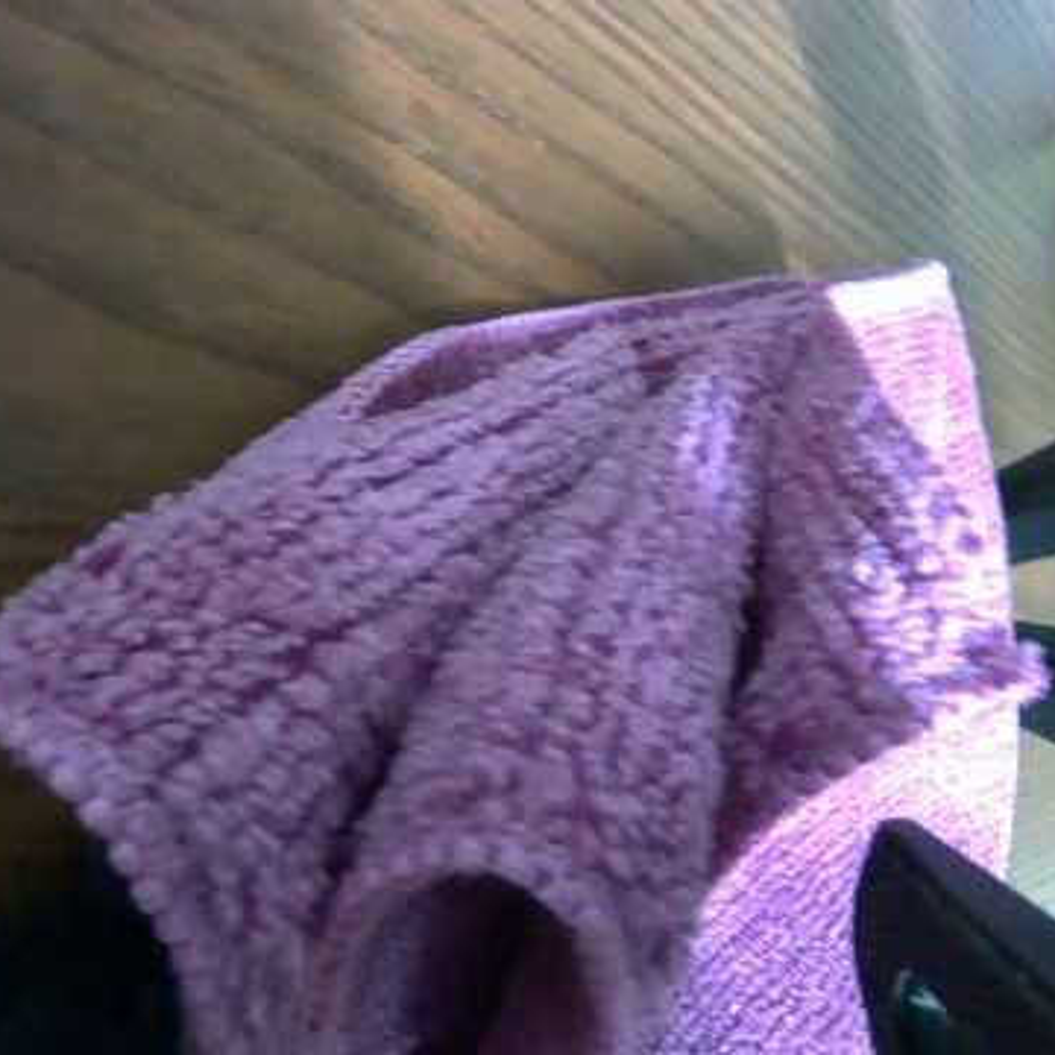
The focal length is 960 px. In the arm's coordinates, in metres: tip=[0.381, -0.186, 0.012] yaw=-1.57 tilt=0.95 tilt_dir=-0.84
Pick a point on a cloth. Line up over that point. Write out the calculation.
Cloth: pixel (572, 611)
Where the gripper would land: (342, 824)
Gap right in the image ~ -0.011 m (measured in the arm's xy plane; from this camera angle, the point appears right of the landing spot)
Gap up in the image ~ 0.024 m
Image right, in the arm's axes = (cos(yaw), sin(yaw)) = (cos(-1.57), sin(-1.57)) = (0.001, -1.000)
Image up, in the arm's axes = (-sin(yaw), cos(yaw)) = (1.000, 0.001)
Move = gap right * image right + gap up * image up = -0.011 * (0.001, -1.000) + 0.024 * (1.000, 0.001) = (0.024, 0.011) m
Goal = tip + move = (0.381, -0.186) + (0.024, 0.011) = (0.405, -0.175) m
Distance to move = sqrt(0.024**2 + 0.011**2) = 0.026 m
Lined up before the move (within 0.02 m)? 0.026 >= 0.02, so no
